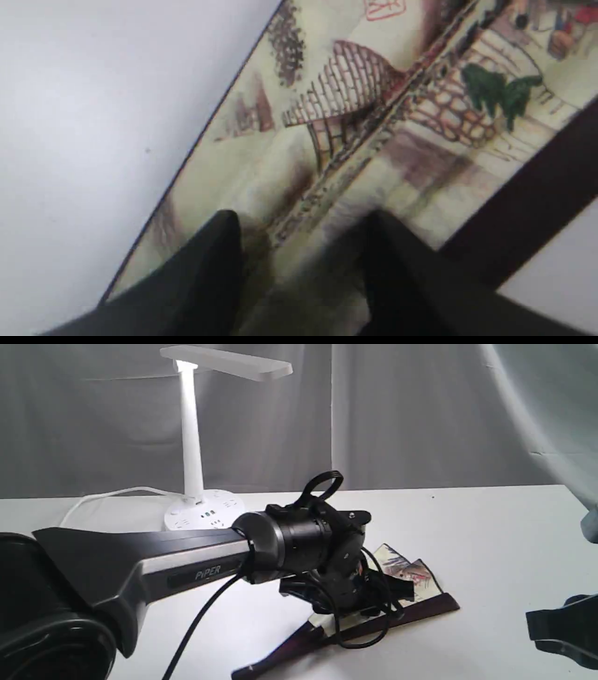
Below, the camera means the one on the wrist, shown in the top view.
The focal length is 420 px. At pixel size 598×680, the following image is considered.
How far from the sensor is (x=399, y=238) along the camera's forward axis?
3.85 inches

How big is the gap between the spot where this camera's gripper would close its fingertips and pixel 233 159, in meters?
0.032

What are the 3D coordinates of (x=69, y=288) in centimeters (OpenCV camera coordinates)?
(-6.3, 4.1, 11.9)

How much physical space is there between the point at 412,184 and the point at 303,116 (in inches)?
1.41

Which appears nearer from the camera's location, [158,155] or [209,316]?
[209,316]

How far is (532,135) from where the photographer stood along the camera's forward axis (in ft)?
0.382

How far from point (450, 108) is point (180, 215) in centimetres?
8.2

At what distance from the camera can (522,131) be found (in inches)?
4.56

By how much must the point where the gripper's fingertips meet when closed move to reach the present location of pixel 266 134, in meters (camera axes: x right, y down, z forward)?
(-0.010, -0.032, 0.001)

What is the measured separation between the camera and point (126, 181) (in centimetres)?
12.2

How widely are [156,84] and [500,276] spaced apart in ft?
0.388

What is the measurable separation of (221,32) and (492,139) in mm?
83

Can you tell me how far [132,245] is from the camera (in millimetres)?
122

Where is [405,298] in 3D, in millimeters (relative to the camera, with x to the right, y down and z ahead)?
(21, 30, 82)

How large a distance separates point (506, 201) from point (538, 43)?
0.044 metres

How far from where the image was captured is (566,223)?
13.1cm

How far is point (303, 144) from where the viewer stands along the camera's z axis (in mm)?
119

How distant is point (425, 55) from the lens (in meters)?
0.115

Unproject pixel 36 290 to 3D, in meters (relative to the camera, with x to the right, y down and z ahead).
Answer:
(-0.071, 0.041, 0.118)

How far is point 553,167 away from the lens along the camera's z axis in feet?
0.397

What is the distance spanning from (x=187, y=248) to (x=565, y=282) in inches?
4.59

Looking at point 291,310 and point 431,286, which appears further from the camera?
point 291,310

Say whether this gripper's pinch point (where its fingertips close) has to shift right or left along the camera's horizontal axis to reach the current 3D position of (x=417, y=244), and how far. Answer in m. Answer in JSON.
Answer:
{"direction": "right", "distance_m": 0.026}

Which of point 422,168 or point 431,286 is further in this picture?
point 422,168
